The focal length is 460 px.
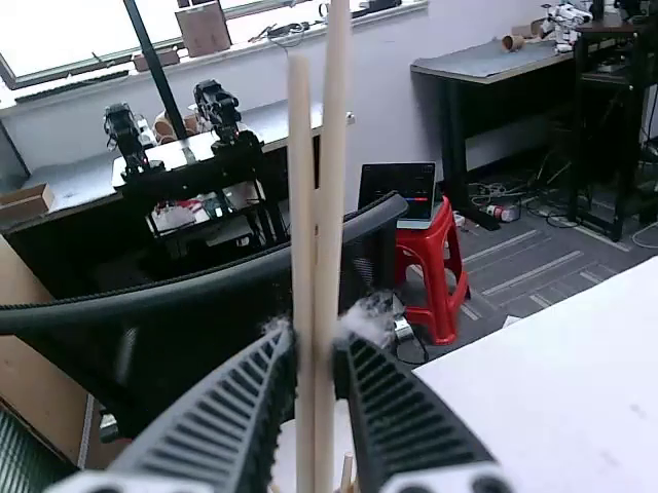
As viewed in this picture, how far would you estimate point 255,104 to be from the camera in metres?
2.065

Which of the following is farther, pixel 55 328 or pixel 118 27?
pixel 118 27

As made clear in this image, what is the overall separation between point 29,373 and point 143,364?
803 mm

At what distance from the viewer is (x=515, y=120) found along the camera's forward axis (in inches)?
92.99

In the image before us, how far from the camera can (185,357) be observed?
581 mm

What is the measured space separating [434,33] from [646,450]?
2157 millimetres

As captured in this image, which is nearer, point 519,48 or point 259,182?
point 259,182

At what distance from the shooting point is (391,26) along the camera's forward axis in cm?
211.6

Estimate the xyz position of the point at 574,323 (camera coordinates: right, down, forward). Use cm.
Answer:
(28.8, 8.8, 54.7)

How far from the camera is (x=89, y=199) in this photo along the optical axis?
4.885 feet

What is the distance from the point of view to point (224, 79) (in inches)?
78.18

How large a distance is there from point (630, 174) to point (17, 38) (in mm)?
2417

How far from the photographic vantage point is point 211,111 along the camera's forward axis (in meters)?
1.277

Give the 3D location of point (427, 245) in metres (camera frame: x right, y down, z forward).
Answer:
(0.315, -0.007, 1.473)

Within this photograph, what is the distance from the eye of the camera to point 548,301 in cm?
163.5

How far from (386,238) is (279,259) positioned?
185 millimetres

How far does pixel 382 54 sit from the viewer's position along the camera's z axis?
2.151m

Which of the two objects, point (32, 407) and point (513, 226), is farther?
point (513, 226)

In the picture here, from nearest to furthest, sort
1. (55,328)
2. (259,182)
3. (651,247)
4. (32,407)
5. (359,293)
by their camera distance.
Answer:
(55,328) → (359,293) → (32,407) → (259,182) → (651,247)

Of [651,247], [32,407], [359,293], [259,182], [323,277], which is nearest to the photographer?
[323,277]

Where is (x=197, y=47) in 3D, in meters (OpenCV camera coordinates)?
(-0.540, -0.833, 1.936)

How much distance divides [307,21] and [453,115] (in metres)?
0.799

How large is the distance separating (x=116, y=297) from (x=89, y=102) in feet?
5.615
